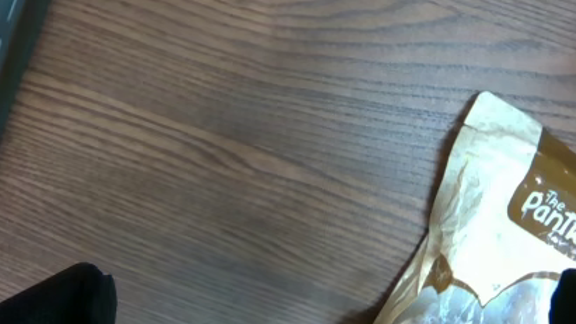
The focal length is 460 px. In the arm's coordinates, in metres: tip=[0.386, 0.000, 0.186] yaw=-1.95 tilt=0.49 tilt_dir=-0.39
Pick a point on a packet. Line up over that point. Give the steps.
Packet: pixel (538, 213)
Where the gripper would land: (321, 193)
Gap right in the image ≈ 0.124 m
Gap up in the image ≈ -0.008 m
Image right, in the arm's axes = (cos(yaw), sin(yaw)) = (cos(-1.95), sin(-1.95)) = (-0.370, -0.929)
Image up, in the arm's axes = (-sin(yaw), cos(yaw)) = (0.929, -0.370)
Move = gap right × image right + gap up × image up = 0.124 × (-0.370, -0.929) + (-0.008) × (0.929, -0.370) = (-0.053, -0.112) m
Goal = tip + move = (0.386, 0.000) + (-0.053, -0.112) = (0.333, -0.112) m
Length of the move = √((-0.053)² + (-0.112)²) = 0.124 m
Lined up already (within 0.02 m)? 0.124 ≥ 0.02, so no
